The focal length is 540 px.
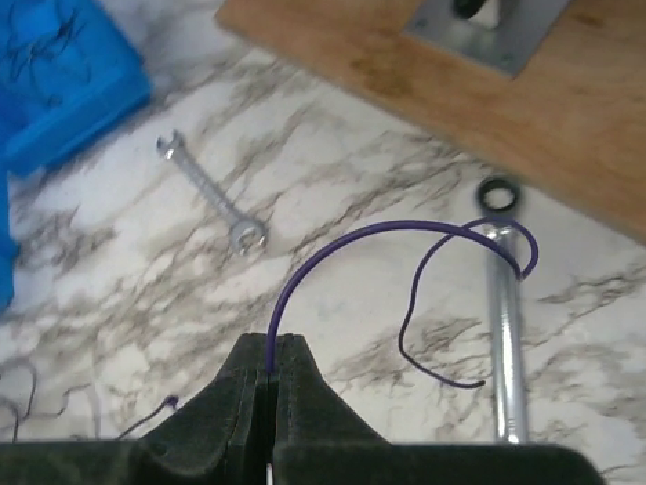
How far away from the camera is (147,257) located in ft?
1.484

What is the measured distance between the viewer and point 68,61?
1.793 feet

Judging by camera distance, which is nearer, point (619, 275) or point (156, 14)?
point (619, 275)

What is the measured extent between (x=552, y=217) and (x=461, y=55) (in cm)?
14.3

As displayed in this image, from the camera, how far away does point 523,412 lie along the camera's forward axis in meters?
0.338

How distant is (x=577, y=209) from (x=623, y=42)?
12.7cm

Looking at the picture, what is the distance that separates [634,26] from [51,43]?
0.534 m

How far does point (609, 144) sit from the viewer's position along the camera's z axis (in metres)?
0.375

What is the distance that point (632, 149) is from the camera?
1.213 ft

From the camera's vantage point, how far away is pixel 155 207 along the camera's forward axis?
468mm

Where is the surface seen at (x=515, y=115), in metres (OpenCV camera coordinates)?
(0.137, -0.090, 0.399)

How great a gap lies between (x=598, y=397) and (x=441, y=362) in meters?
0.096

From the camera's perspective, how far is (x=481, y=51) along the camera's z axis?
0.421 meters

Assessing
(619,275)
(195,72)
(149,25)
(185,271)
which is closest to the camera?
(619,275)

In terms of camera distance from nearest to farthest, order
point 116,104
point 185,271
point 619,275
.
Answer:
point 619,275 < point 185,271 < point 116,104

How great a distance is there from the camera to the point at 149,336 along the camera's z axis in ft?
1.398

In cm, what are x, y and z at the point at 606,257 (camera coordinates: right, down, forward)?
(18.6, 1.0, 36.2)

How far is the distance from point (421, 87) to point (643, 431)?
0.279 m

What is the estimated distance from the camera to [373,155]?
432 mm

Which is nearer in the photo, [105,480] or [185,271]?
[105,480]

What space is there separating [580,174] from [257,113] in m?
0.259

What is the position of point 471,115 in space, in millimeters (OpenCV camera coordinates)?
(108, -93, 408)

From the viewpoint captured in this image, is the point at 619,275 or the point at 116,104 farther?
the point at 116,104
